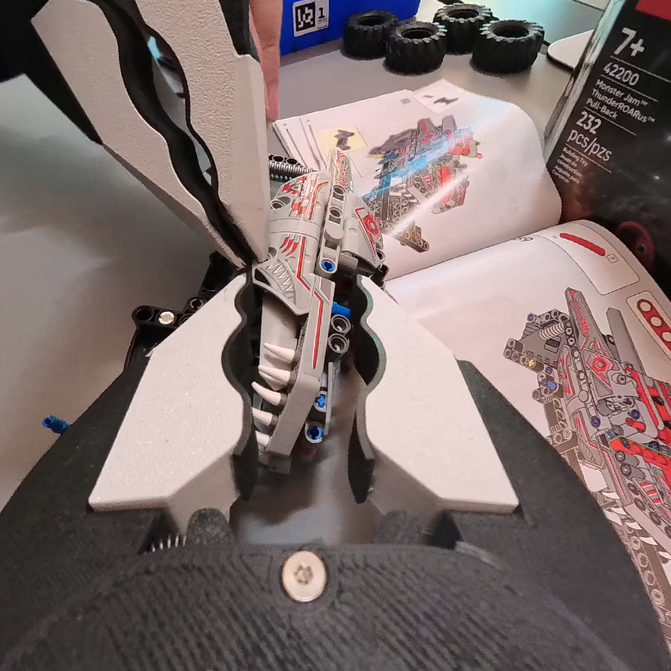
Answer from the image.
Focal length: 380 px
### Depth reading at the model at (x=304, y=332), in millimetres? Return JSON.
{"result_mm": 127}

### Pixel (x=572, y=267) is how far from the camera, in millimetres? Return JSON.
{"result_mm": 200}

### Of pixel (x=425, y=453) and pixel (x=1, y=209), is the latter farther from the camera? Return JSON.
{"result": true}

